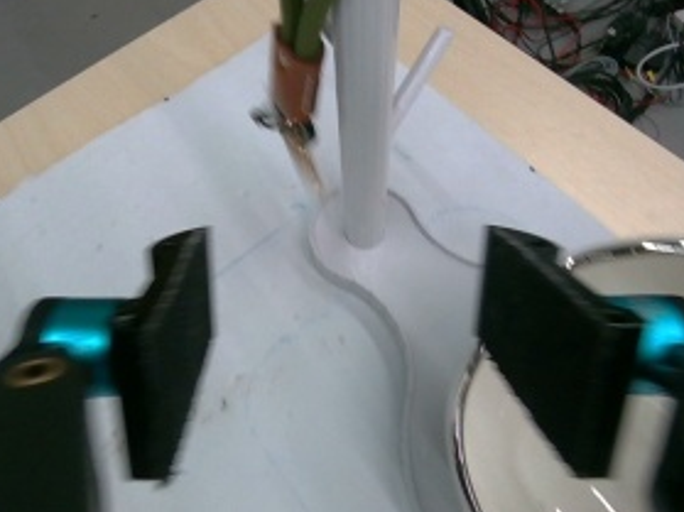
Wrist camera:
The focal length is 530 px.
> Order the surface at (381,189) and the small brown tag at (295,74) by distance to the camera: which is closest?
small brown tag at (295,74)
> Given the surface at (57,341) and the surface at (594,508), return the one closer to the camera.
surface at (57,341)
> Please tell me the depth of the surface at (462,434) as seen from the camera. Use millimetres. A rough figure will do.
182
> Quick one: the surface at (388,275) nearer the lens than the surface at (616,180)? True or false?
true
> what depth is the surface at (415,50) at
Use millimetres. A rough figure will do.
369
